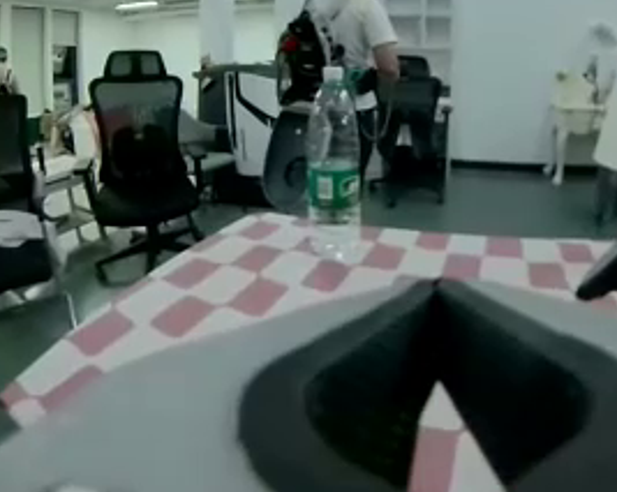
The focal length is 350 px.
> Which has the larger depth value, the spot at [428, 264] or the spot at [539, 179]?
spot at [539, 179]
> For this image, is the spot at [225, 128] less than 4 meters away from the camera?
Yes
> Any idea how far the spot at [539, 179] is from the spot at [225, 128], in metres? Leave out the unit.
2.6
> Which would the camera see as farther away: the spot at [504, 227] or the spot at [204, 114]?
spot at [204, 114]
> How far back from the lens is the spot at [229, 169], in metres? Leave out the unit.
2.5
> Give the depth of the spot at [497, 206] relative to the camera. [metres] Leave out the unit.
2.2
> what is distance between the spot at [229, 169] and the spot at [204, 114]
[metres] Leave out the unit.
0.4
